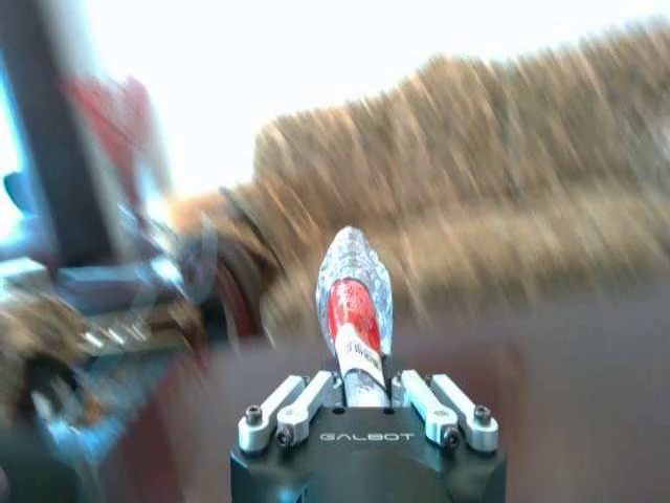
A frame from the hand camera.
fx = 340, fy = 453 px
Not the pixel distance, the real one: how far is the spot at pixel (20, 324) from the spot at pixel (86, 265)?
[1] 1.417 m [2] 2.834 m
1

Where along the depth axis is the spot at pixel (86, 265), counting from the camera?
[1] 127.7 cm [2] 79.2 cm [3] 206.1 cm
3

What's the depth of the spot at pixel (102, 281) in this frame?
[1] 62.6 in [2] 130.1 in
1

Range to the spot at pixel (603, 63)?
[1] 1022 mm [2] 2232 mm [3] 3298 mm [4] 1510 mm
4

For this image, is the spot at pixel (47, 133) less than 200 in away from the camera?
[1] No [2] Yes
2

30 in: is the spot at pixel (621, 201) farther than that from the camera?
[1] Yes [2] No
1

